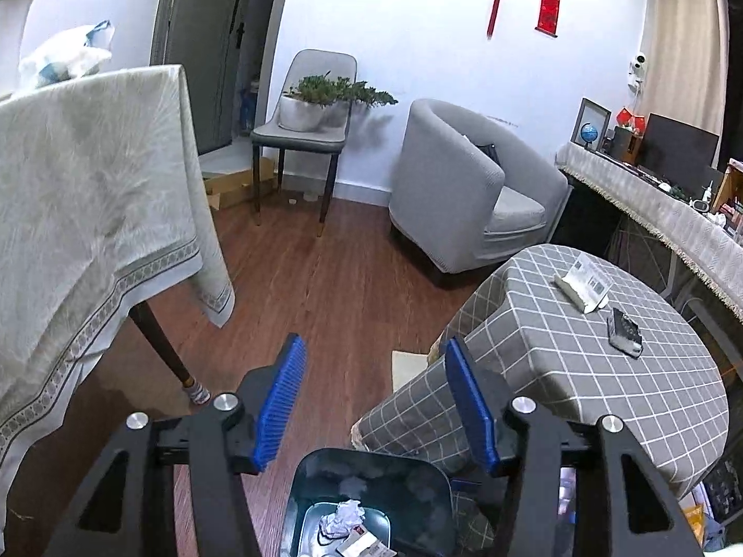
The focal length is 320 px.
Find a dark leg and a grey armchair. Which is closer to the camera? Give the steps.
Dark leg: at (335, 157), depth ≈ 128.1 cm
Grey armchair: at (468, 212), depth ≈ 104.7 cm
Depths: 104.7 < 128.1
Closer: grey armchair
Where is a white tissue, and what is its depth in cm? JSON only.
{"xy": [338, 524], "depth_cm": 44.7}
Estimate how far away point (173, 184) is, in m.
0.34
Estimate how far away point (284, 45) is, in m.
1.37
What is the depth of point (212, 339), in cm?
82.6
